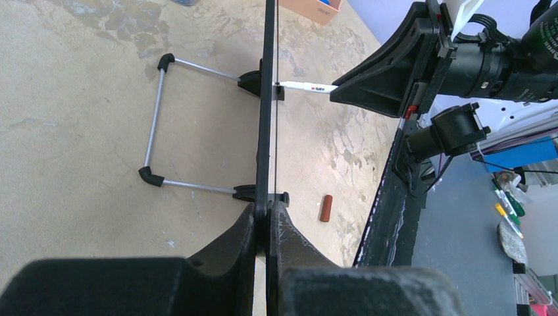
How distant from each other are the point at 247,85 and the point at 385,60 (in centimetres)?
18.6

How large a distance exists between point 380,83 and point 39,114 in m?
0.321

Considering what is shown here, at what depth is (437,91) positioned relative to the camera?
10.45 inches

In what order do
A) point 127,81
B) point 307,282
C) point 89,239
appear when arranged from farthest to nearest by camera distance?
point 127,81 > point 89,239 > point 307,282

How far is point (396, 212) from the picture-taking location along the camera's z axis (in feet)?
1.667

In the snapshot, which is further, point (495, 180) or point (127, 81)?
point (495, 180)

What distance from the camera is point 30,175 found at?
8.95 inches

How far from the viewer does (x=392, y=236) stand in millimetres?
480

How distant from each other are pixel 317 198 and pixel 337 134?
5.30 inches

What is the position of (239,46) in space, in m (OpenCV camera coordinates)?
(-0.065, -0.170, 0.420)

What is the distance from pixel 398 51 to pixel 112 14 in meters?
0.311

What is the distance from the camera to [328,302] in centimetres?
3.1

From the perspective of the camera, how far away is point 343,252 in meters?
0.408

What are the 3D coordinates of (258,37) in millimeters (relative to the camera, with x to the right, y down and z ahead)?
(-40, -199, 453)

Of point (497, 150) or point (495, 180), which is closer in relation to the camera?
point (497, 150)

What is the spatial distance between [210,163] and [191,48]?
158 mm

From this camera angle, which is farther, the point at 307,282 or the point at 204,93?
the point at 204,93

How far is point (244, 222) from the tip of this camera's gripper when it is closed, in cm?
3.6

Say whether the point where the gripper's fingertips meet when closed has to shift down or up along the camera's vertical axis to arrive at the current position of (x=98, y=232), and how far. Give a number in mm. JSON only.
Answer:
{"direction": "down", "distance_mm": 37}

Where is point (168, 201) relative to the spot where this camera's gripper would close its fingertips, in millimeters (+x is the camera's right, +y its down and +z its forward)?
(-108, 16, 137)

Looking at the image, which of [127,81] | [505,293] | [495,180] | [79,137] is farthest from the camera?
[495,180]

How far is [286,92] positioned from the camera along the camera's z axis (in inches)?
17.68

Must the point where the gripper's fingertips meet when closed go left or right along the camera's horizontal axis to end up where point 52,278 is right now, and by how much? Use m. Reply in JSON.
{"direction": "left", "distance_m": 0.019}

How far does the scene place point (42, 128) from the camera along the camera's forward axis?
24.2 cm

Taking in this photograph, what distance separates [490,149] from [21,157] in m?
1.034

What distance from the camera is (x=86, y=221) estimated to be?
23.9cm

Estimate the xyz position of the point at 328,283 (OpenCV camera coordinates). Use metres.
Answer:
(0.005, 0.014, 0.032)
